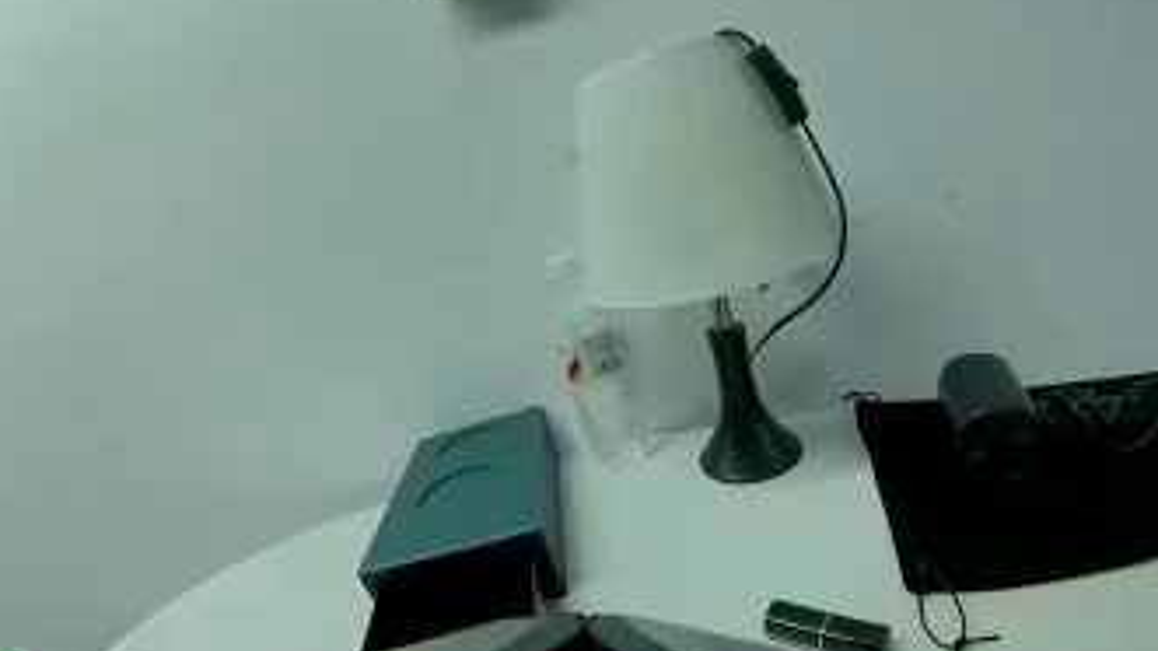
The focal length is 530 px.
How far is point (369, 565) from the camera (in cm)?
37.9
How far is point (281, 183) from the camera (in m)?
0.53
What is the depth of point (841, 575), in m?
0.33
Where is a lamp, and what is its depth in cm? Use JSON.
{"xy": [697, 176], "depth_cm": 33.1}
